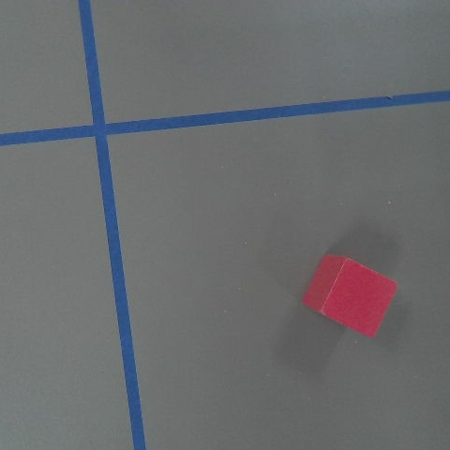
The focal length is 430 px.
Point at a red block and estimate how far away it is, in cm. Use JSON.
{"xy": [349, 292], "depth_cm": 34.8}
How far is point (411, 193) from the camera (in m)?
0.408
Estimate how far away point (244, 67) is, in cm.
39.3
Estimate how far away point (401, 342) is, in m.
0.405
